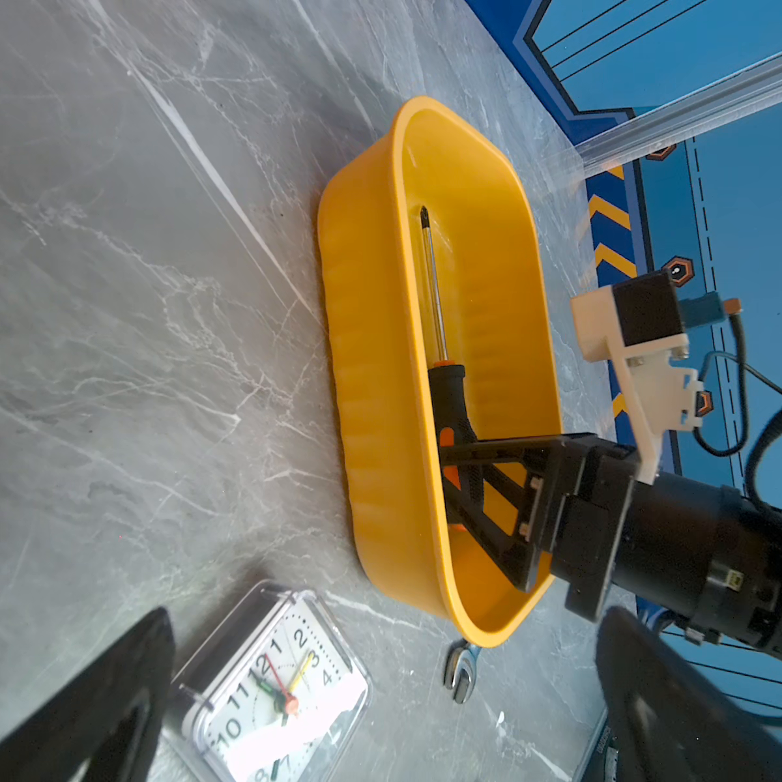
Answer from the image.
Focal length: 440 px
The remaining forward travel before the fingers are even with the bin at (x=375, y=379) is 4.6 in.
